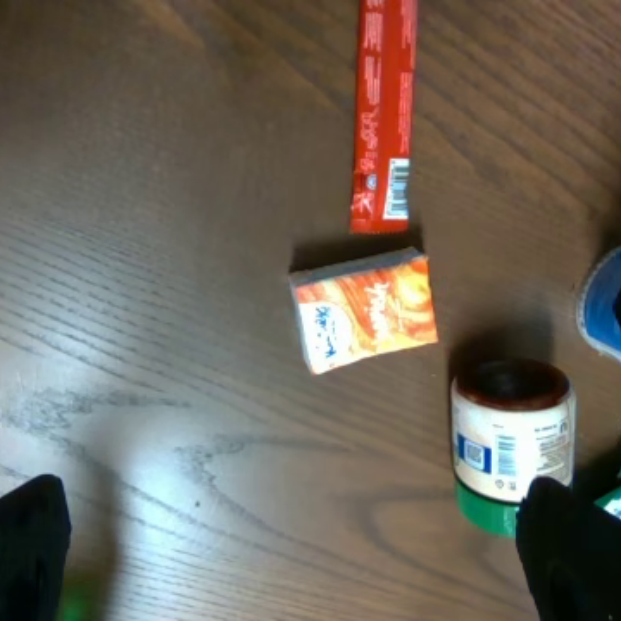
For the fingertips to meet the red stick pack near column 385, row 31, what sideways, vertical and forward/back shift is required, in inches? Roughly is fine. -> Right 2 in / up 3 in / forward 10 in.
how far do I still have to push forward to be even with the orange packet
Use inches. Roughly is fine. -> 8 in.
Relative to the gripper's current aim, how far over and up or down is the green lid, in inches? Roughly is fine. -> Right 5 in / down 7 in.
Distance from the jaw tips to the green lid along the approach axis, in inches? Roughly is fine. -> 7 in.
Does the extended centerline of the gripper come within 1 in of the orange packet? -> No.
